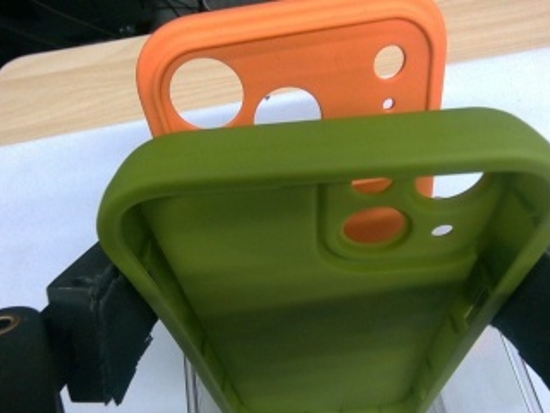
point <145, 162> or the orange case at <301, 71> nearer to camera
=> Point <145, 162>
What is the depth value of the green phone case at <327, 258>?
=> 3.1in
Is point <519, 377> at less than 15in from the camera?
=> Yep
